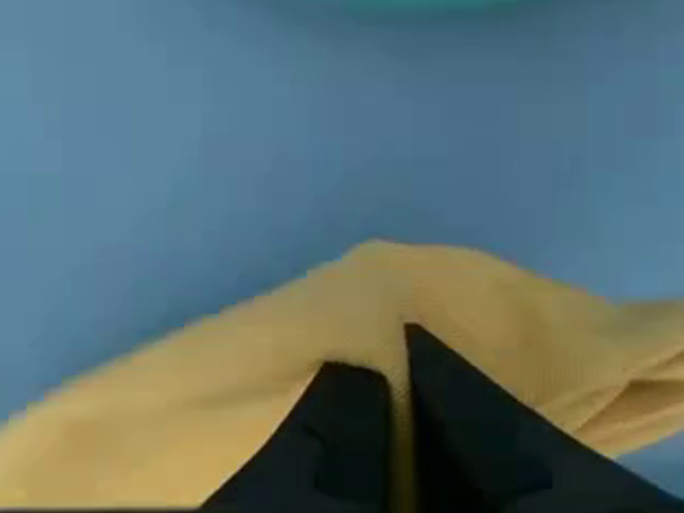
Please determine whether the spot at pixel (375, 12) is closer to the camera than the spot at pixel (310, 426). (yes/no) No.
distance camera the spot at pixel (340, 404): Around 79 mm.
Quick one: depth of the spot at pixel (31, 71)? Around 233 mm.
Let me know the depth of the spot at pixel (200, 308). Around 243 mm.
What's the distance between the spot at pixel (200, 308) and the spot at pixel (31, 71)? Around 99 mm.
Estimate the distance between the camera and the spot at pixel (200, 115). Around 231 mm.
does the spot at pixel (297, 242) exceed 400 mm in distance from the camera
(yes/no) No.
